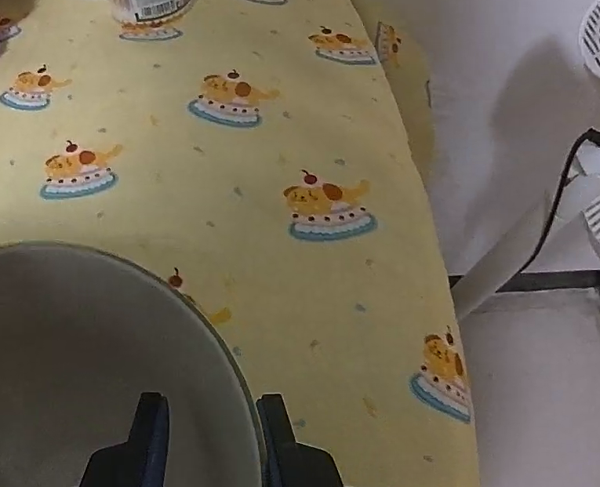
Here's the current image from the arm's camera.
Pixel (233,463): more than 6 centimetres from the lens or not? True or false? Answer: True.
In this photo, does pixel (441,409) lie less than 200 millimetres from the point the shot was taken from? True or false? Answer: True.
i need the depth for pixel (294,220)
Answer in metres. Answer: About 0.204 metres.
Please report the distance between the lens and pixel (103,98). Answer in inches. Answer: About 9.1 inches.
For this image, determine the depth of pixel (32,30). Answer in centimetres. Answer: About 26.3 centimetres.
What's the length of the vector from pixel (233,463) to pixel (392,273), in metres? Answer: About 0.120 metres.
